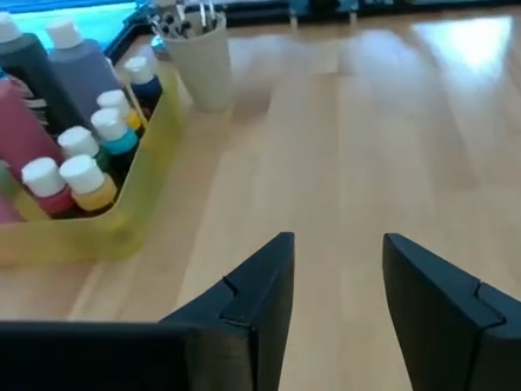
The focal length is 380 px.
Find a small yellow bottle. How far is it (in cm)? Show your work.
Location: (91, 183)
Edges: (66, 161), (109, 207)
Apparent span = sqrt((109 - 66)^2 + (207 - 161)^2) = 63 px
Actual span: about 5.1 cm
Distance = focal length * actual span / apparent span = 380 * 5.1 / 63 = 30.8 cm
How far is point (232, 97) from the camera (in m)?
0.54
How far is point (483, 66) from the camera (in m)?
0.54
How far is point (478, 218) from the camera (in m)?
0.36
